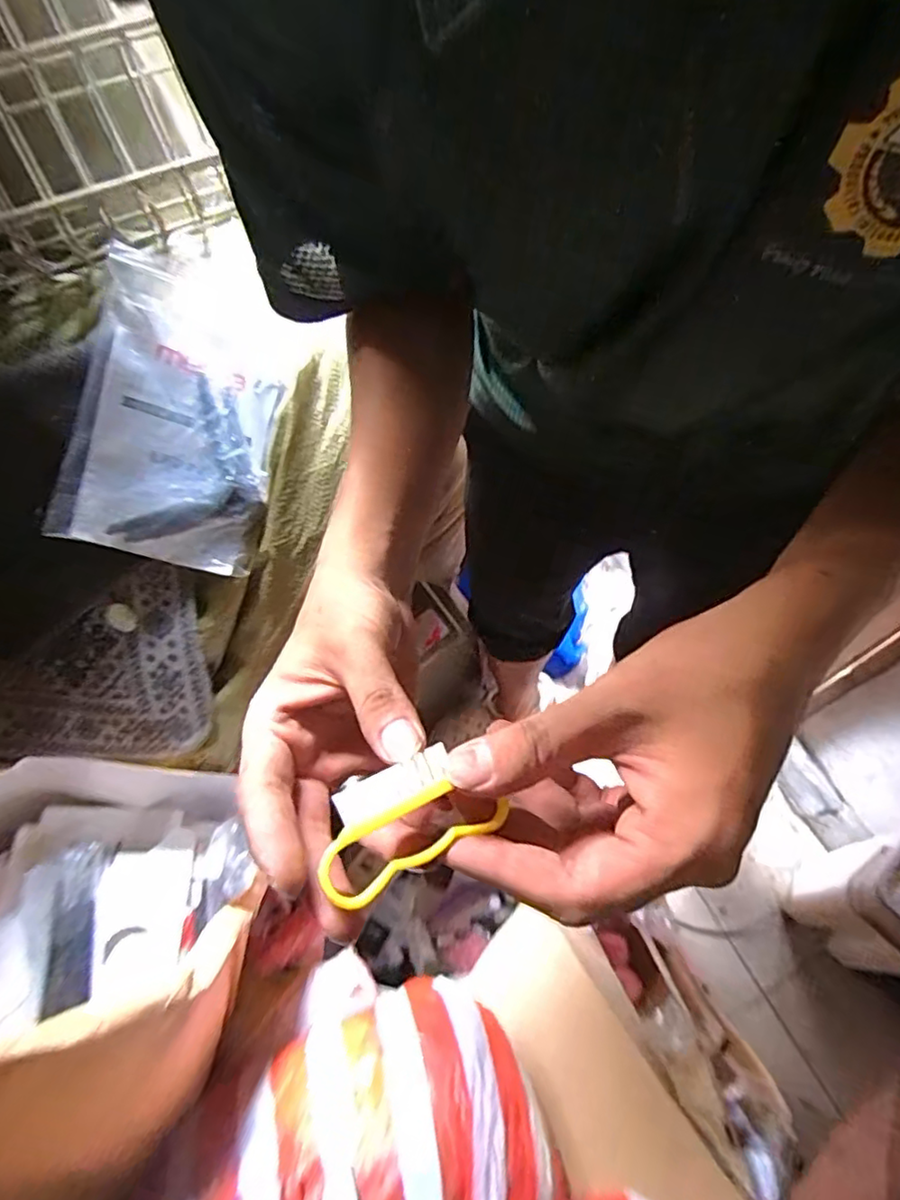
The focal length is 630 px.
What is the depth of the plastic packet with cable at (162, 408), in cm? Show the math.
Endpoints: (220, 246), (146, 557)
Real span ~ 29.0 cm
Span in pixels = sqrt((220 - 146)**2 + (557 - 246)**2) = 320 px
Depth = focal length * real span / span in pixels = 630 * 29.0 / 320 = 57.1 cm
